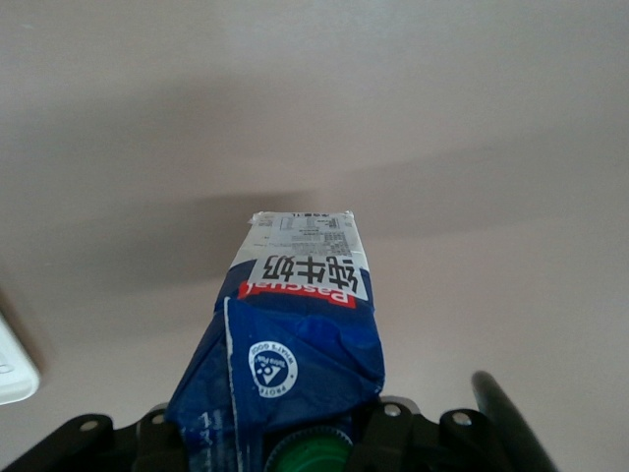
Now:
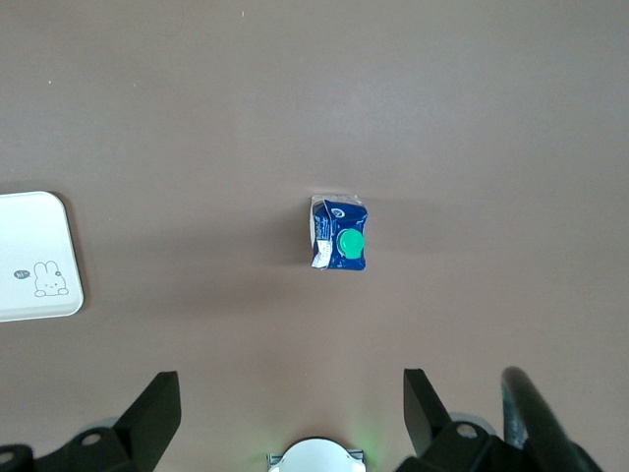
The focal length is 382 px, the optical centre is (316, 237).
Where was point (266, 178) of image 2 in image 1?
[298, 177]
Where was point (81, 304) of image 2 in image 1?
[36, 383]
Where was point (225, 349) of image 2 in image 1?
hidden
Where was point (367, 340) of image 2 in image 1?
[443, 371]
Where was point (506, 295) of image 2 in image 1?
out of view
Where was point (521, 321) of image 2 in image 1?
out of view
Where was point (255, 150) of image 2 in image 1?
[275, 134]
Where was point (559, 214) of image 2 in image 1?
out of view
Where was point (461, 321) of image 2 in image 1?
[565, 334]
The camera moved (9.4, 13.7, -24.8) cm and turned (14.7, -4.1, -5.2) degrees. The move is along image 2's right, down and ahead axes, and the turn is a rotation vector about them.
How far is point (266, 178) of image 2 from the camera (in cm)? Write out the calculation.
Match in image 1: (298, 177)
Lens distortion: small
With the camera's turn undone = (298, 177) rotated by (-14.7, 4.1, 5.2) degrees = (327, 275)
Parallax in y = 275 - 178 = 97 px
Pixels from centre = 275 - 237 = 38 px
Depth = (focal length · move down - pixels from centre · move ahead) / parallax = (382 · 13.7 - 38 · (-24.8)) / 97 = (5233.4 - (-942.4)) / 97 = 6175.8 / 97 = 63.7 cm
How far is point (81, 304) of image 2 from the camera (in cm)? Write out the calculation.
Match in image 1: (36, 383)
Lens distortion: small
With the camera's turn undone = (36, 383) rotated by (-14.7, 4.1, 5.2) degrees = (26, 469)
Parallax in y = 469 - 304 = 165 px
Pixels from centre = 469 - 237 = 232 px
Depth = (focal length · move down - pixels from centre · move ahead) / parallax = (382 · 13.7 - 232 · (-24.8)) / 165 = (5233.4 - (-5753.6)) / 165 = 10987 / 165 = 66.6 cm
